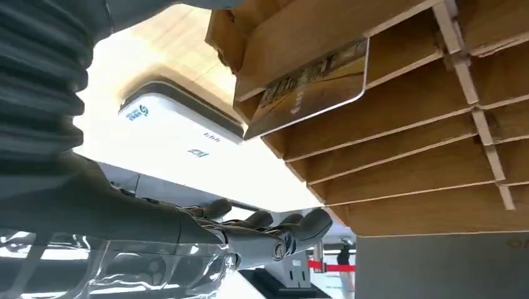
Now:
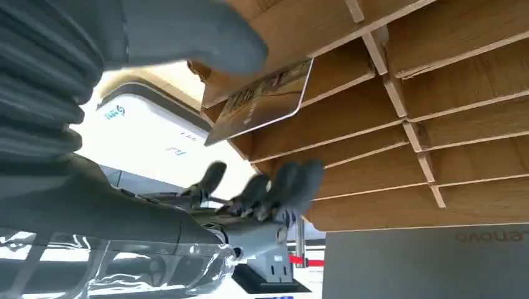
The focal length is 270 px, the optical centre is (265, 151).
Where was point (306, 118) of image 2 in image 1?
[352, 111]
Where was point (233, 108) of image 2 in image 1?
[274, 99]
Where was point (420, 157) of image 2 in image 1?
[489, 151]
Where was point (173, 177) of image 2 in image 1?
[192, 180]
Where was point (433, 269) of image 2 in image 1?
[482, 279]
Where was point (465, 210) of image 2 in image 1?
out of view
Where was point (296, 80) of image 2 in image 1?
[350, 62]
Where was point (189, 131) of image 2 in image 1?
[212, 131]
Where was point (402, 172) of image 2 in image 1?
[460, 170]
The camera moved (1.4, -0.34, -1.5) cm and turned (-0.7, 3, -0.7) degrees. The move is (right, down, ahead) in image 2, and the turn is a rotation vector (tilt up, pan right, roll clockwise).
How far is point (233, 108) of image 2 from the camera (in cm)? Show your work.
In image 1: (274, 99)
Lens distortion: small
With the camera's turn undone = (274, 99) rotated by (0.7, -3, 0.7) degrees = (261, 96)
Parallax in x = 261 - 233 = 28 px
Pixels from centre = 261 - 265 = -4 px
Depth = (focal length * move right - pixels from centre * move ahead) / parallax = (270 * 1.4 - (-4) * (-1.5)) / 28 = (378 - 6) / 28 = 372 / 28 = 13.3 cm
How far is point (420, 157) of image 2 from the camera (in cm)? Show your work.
In image 1: (489, 151)
Lens distortion: small
With the camera's turn undone = (489, 151) rotated by (0.7, -3, 0.7) degrees = (466, 150)
Parallax in x = 466 - 420 = 46 px
Pixels from centre = 466 - 265 = 201 px
Depth = (focal length * move right - pixels from centre * move ahead) / parallax = (270 * 1.4 - 201 * (-1.5)) / 46 = (378 - (-301.5)) / 46 = 679.5 / 46 = 14.8 cm
